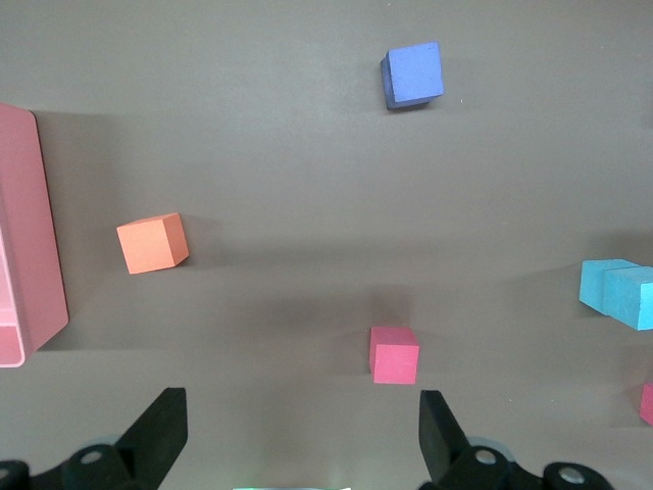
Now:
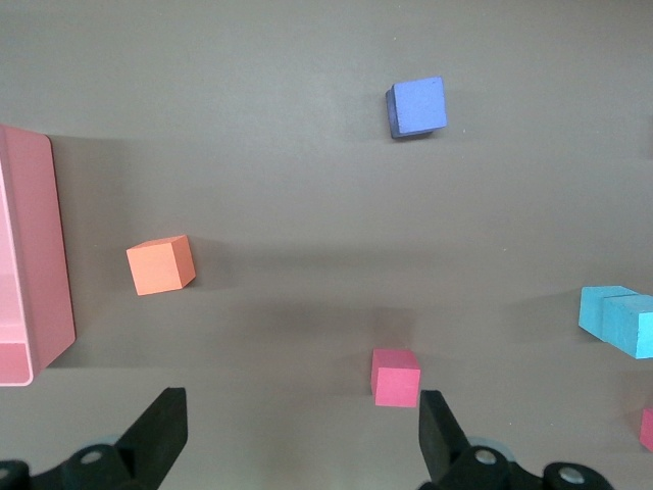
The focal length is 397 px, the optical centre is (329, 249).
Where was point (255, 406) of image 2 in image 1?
[252, 387]
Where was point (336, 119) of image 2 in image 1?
[329, 90]
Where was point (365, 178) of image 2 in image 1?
[361, 151]
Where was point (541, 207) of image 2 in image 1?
[541, 179]
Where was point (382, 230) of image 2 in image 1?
[378, 204]
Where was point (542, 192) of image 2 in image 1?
[542, 163]
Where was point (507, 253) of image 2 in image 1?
[506, 227]
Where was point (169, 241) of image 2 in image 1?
[161, 219]
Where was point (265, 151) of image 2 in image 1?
[257, 124]
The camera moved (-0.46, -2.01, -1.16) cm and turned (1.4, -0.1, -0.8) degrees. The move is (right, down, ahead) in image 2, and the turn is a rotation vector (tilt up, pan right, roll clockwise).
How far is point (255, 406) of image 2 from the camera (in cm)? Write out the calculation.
Same point in image 1: (252, 387)
Lens distortion: small
Corrected for the turn = (252, 387) rotated by (-1.4, 0.1, 0.8) degrees = (250, 397)
Disparity in y = 397 - 406 = -9 px, too small to triangulate
Depth by eye ≈ 61.6 cm
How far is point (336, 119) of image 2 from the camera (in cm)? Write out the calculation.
Same point in image 1: (329, 90)
Lens distortion: small
Corrected for the turn = (329, 90) rotated by (-1.4, 0.1, 0.8) degrees = (332, 101)
Disparity in y = 101 - 119 = -18 px
Pixels from centre = 101 - 249 = -148 px
Depth = (focal length × move down - pixels from centre × move ahead) / disparity = (397 × (-2.01) - (-148) × (-1.16)) / (-18) = (-797.97 - 171.68) / (-18) = -969.65 / (-18) = 53.9 cm
